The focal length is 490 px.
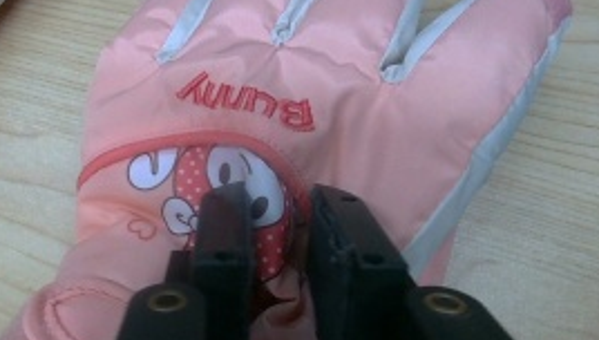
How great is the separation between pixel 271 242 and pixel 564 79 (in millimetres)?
124

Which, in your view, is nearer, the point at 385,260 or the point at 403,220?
the point at 385,260

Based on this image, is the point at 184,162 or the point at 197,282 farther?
the point at 184,162

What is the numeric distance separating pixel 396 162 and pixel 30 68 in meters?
0.123

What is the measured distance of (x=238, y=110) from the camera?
0.328 feet

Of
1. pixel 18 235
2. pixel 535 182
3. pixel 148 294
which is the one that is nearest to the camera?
pixel 148 294

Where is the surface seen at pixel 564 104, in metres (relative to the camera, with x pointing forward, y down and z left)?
(0.166, -0.020, -0.081)

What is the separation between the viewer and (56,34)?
0.528 ft

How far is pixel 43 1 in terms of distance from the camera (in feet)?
0.550

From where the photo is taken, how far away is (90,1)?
17.0 cm

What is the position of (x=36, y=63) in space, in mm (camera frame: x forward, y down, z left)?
(155, -36, 88)

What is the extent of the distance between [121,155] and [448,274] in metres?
0.087

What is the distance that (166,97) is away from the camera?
0.336 ft

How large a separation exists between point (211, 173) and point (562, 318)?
9.9cm

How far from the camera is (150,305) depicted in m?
0.067

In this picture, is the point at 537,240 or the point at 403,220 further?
the point at 537,240

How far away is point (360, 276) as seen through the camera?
75mm

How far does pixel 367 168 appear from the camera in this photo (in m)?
0.109

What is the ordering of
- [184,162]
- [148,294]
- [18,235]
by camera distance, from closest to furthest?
[148,294] < [184,162] < [18,235]

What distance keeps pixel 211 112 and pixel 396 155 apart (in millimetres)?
41

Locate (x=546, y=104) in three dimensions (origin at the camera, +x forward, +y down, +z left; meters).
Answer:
(0.165, -0.020, -0.076)

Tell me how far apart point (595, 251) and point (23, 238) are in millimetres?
157

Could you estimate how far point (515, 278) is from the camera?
0.136m
